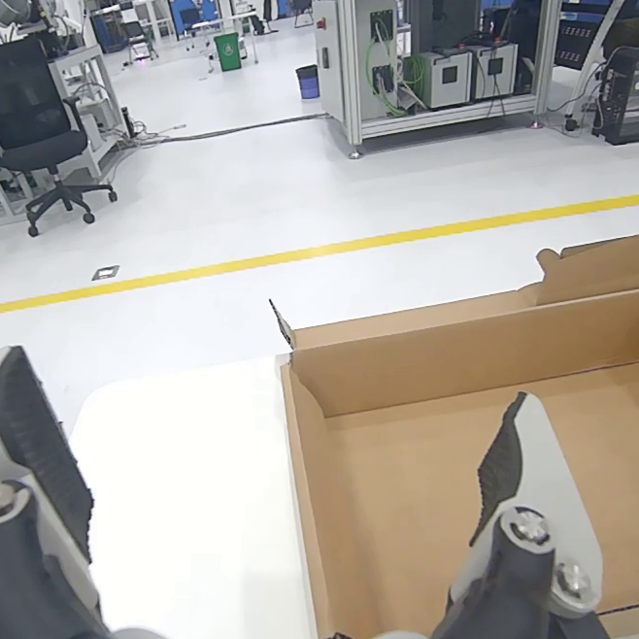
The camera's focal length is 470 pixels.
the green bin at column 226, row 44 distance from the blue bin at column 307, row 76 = 2253 millimetres
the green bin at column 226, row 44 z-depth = 5480 millimetres
